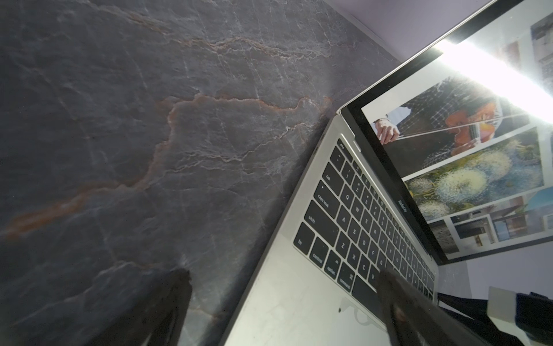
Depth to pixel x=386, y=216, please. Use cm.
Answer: 22.3 cm
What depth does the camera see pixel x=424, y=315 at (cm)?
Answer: 6.6 cm
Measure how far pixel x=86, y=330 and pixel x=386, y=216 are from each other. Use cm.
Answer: 24.8 cm
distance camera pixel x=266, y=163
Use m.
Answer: 0.137 m
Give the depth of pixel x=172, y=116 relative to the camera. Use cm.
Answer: 10.4 cm
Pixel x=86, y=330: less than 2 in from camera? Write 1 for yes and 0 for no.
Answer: 0
